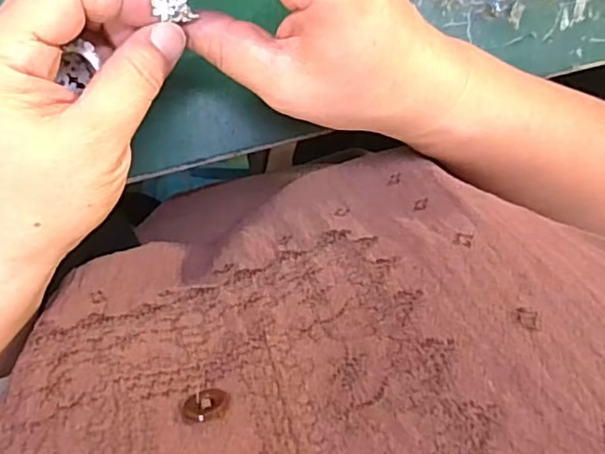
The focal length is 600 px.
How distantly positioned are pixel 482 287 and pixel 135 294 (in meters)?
0.134

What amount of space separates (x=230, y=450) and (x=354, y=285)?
63mm

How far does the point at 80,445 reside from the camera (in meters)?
0.168

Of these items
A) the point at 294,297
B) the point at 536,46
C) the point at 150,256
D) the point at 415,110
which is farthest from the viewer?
the point at 536,46

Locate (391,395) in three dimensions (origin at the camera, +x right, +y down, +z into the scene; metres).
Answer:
(0.023, 0.044, 0.171)

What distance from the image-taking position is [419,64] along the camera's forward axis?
216 mm

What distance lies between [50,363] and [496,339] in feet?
0.450

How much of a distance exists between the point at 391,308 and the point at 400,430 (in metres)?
0.035

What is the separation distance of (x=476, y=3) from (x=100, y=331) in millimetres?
234

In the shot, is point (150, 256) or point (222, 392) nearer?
point (222, 392)

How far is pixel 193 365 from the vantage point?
0.191 meters

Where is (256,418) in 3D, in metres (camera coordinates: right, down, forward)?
(-0.013, 0.051, 0.173)

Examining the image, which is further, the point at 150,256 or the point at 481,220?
the point at 150,256

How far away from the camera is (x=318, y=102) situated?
216 millimetres

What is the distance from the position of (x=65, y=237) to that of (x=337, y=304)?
0.094 metres

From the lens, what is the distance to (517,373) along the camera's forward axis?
0.165 metres

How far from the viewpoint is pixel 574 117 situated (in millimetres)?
251

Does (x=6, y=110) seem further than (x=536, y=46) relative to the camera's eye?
No

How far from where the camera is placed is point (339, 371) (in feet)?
0.594

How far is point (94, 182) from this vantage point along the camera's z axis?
0.198 metres

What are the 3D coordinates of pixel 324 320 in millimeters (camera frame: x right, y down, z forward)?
(6, 28, 194)

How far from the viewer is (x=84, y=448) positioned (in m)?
0.167

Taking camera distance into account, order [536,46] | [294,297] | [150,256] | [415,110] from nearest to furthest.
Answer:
[294,297] < [415,110] < [150,256] < [536,46]
